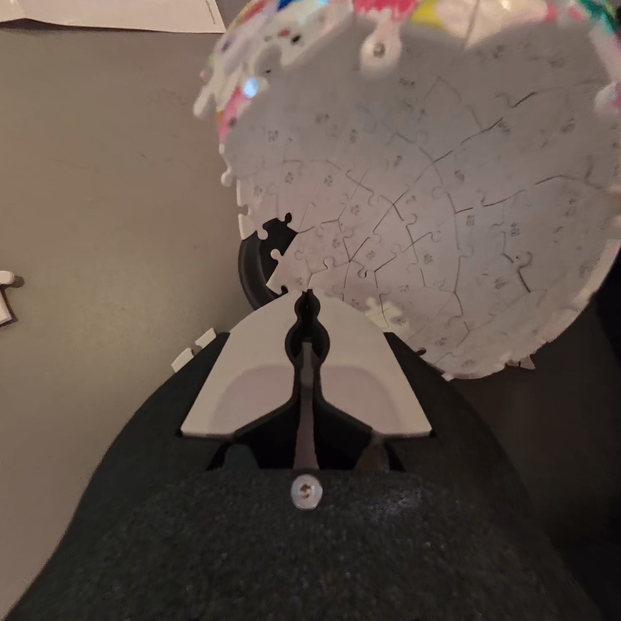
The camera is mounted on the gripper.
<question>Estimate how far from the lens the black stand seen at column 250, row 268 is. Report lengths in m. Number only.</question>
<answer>0.140</answer>
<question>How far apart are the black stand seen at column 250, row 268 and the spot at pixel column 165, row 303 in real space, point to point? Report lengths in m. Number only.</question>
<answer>0.046</answer>
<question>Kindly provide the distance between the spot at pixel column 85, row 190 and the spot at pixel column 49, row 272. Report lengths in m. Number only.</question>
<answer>0.045</answer>
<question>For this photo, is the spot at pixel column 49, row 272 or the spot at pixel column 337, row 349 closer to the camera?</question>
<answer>spot at pixel column 337, row 349</answer>
